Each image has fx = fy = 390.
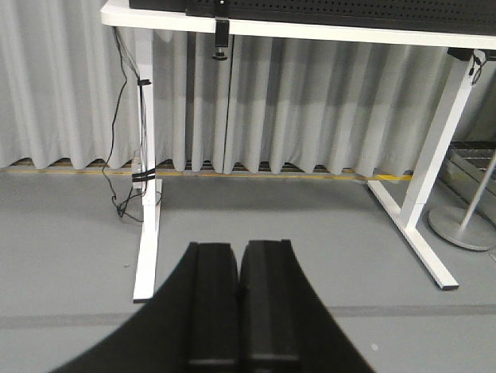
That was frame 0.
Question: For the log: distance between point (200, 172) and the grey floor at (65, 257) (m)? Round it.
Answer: roughly 0.7 m

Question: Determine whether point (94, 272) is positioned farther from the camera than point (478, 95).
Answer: Nope

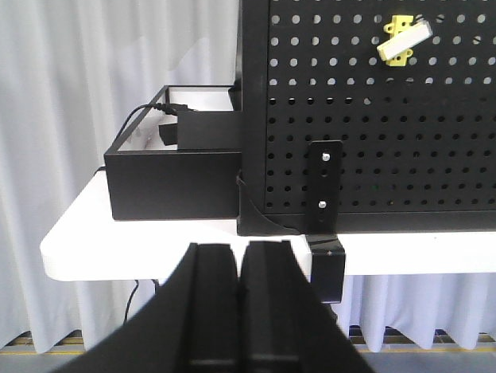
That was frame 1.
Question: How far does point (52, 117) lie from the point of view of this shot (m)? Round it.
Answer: Roughly 0.9 m from the viewpoint.

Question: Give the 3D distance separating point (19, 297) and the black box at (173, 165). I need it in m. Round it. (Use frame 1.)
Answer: My estimate is 1.0 m.

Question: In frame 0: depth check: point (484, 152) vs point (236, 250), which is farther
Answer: Point (484, 152), I'd say.

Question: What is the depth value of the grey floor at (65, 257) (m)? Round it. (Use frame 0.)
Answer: It's roughly 1.4 m from the lens.

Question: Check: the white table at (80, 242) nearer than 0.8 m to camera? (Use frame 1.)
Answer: Yep

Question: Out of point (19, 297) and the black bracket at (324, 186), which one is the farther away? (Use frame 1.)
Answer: Point (19, 297) is further.

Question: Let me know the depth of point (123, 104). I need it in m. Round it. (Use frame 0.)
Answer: Its depth is about 1.7 m.

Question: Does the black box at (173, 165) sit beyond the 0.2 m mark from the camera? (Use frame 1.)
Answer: Yep

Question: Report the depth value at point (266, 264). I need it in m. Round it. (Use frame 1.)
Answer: 0.1 m.

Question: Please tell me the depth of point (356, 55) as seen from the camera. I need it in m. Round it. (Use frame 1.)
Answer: That's 0.3 m.

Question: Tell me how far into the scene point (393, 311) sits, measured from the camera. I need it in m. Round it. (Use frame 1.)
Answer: Somewhere near 1.2 m.

